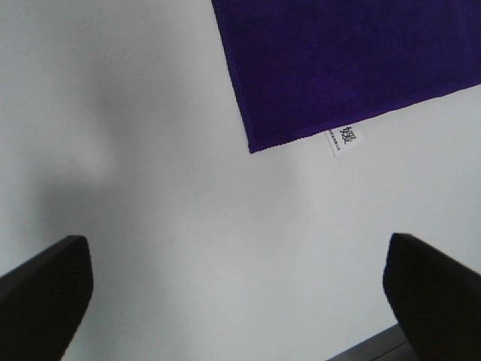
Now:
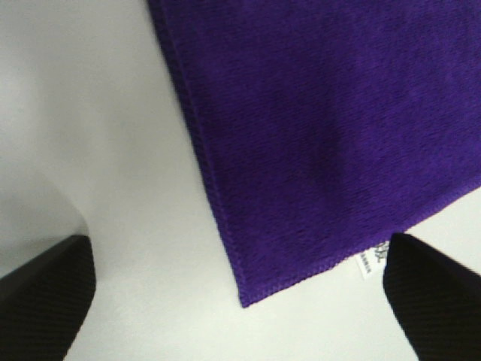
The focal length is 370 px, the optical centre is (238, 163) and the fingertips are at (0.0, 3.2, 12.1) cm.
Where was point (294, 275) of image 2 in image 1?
[285, 136]
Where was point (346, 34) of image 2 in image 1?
out of view
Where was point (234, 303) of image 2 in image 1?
[245, 149]
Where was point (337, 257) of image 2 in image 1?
[313, 128]
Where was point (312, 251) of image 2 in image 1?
[296, 121]
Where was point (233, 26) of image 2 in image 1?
out of view
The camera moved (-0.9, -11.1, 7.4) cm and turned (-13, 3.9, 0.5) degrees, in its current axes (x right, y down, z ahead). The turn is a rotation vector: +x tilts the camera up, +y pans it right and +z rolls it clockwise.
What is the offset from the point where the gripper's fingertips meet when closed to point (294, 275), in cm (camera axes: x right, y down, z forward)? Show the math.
In image 1: (285, 136)
Lens distortion: small
Without the rotation = (285, 136) rotated by (13, -3.9, -0.5) degrees = (260, 49)
Parallax in y = 49 − 275 = -226 px
Pixels from centre = 49 − 163 = -114 px
Depth = (focal length × move down − pixels from centre × move ahead) / parallax = (370 × (-11.1) − (-114) × 7.4) / (-226) = (-4107 − (-843.6)) / (-226) = -3263.4 / (-226) = 14.4 cm
Right of the camera = (x − centre x) × depth / focal length = (294 − 238) × 14.4 / 370 = 2.2 cm
Down from the camera = (y − centre y) × depth / focal length = (275 − 163) × 14.4 / 370 = 4.4 cm
From the fingertips = (right, down, depth) − fingertips = (2.2, 4.4, 14.4) − (0.0, 3.2, 12.1) = (2.2, 1.2, 2.3) cm
Would closing now pinch that exact spot? no
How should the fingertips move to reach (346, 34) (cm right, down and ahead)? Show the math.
In image 1: out of view, so can't triangulate
Depth ≈ 13.3 cm
Right of the camera = (x − centre x) × depth / focal length = (346 − 238) × 13.3 / 370 = 3.9 cm
Down from the camera = (y − centre y) × depth / focal length = (34 − 163) × 13.3 / 370 = -4.6 cm
From the fingertips = (right, down, depth) − fingertips = (3.9, -4.6, 13.3) − (0.0, 3.2, 12.1) = (3.9, -7.8, 1.2) cm
Would closing now pinch that exact spot? no
